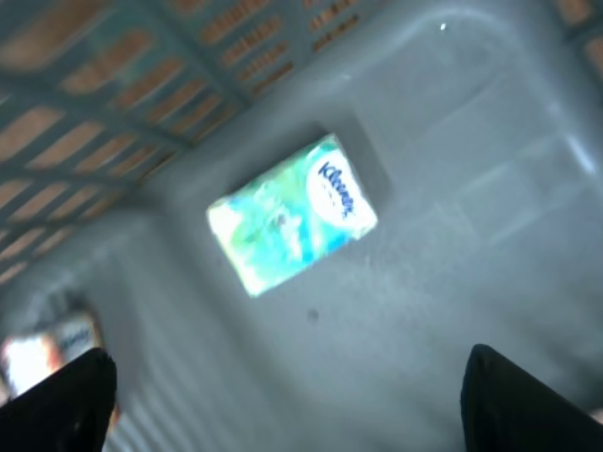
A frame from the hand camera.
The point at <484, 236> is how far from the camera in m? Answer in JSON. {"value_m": 0.228}
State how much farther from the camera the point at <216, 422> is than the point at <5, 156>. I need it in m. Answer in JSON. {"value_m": 0.131}
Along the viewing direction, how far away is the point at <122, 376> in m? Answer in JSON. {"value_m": 0.249}
